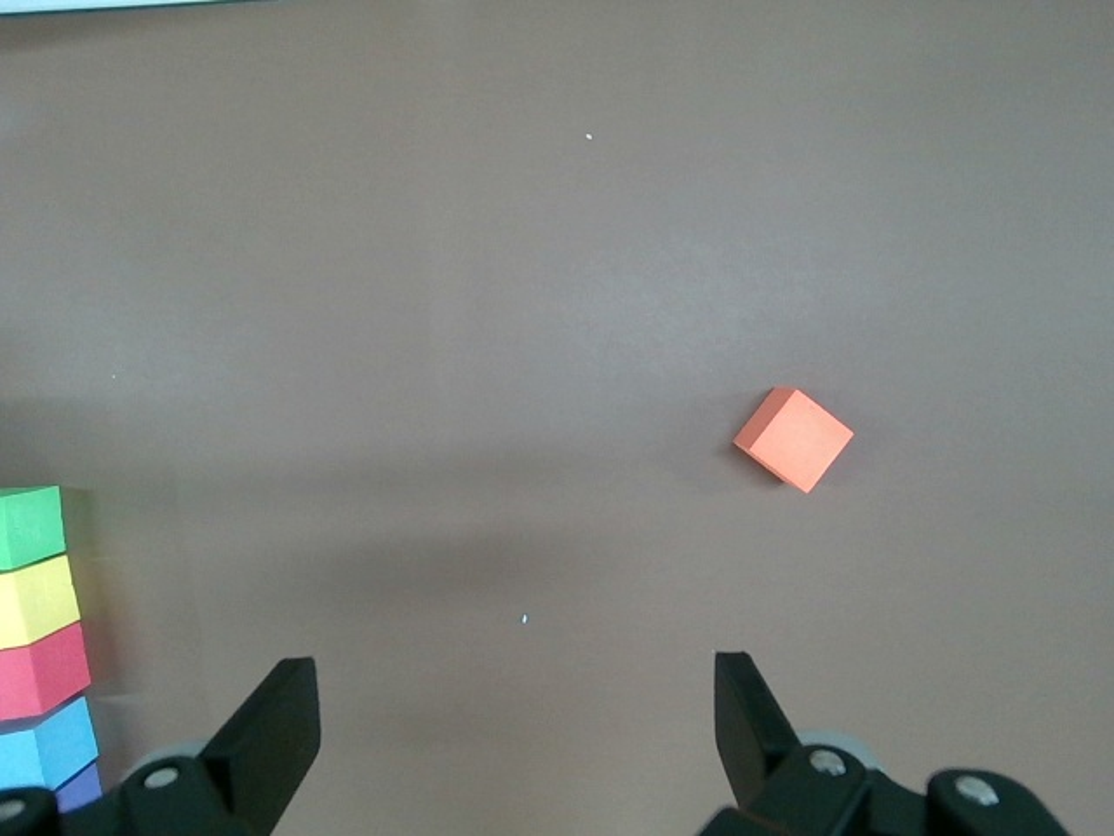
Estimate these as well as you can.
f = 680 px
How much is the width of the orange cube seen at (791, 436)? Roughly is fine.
7 centimeters wide.

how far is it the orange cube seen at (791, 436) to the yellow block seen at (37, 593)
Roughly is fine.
It's about 65 centimeters.

